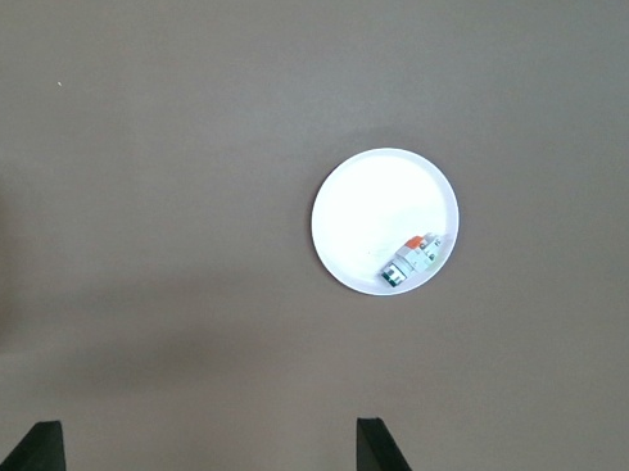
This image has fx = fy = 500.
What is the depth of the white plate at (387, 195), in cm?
63.0
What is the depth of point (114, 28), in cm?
61.0
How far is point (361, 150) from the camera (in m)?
0.63
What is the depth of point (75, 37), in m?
0.61
